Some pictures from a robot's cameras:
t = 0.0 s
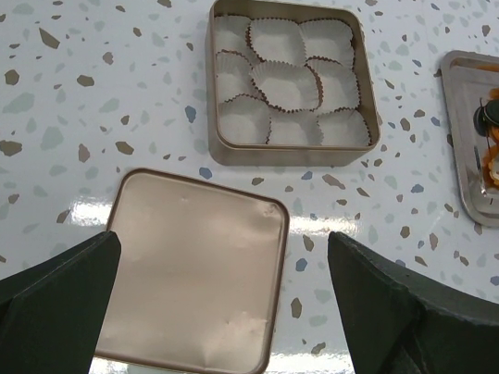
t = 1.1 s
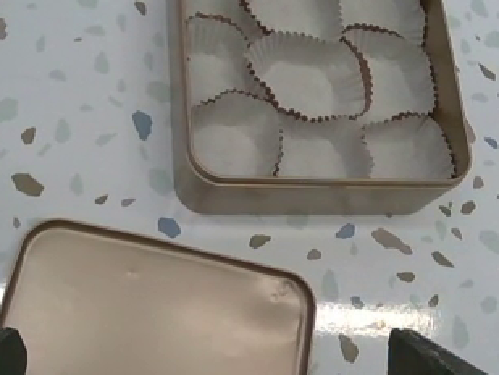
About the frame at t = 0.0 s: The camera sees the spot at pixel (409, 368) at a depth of 3.2 in.
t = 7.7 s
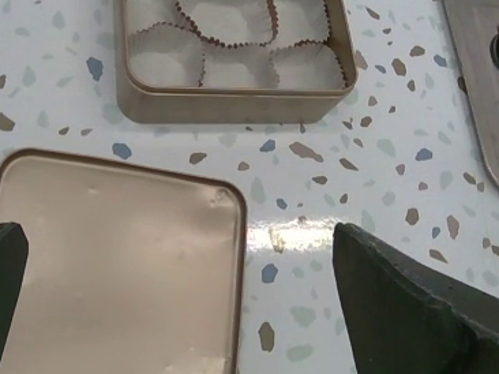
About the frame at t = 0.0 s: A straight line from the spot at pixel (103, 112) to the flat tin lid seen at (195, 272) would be 7.9 in long.
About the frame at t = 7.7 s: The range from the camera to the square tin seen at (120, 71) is 15.2 in.
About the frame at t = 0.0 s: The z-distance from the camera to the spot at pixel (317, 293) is 15.6 in.
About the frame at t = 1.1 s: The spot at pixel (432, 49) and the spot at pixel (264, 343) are 9.4 in apart.
